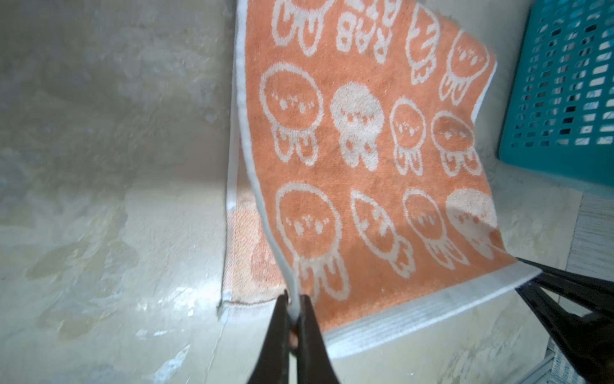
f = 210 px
How far off is the surface at 437,223 from whoever took this picture? 17.8 cm
Q: distance between the surface at 228,162 and the surface at 437,223? 17.3 cm
distance from the surface at 310,321 to the surface at 109,222? 12.6 cm
